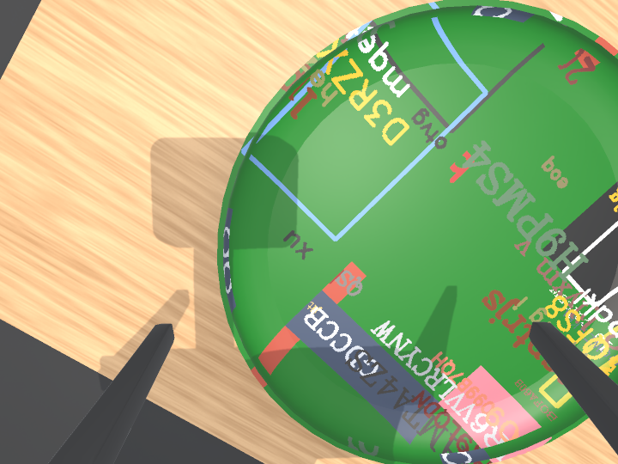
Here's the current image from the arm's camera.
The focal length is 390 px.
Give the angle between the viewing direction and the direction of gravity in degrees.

11

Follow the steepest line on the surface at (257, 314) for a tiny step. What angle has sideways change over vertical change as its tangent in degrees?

68

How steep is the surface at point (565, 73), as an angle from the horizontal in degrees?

21

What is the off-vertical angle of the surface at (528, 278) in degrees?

90

